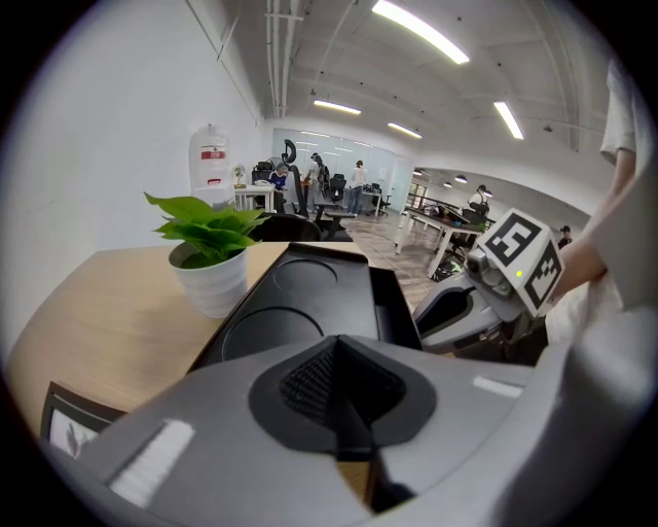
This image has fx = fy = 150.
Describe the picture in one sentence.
A wide-angle gripper view shows a wooden table with a potted green plant and a black tray-like object, with people and desks in a bright office behind.

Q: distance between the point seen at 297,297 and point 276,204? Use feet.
9.2

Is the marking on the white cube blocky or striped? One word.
Blocky

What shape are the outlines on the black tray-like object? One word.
Circular

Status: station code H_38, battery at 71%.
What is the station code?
The station code is H_38.

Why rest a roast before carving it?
Resting lets the juices settle so that less runs out when the meat is cut.

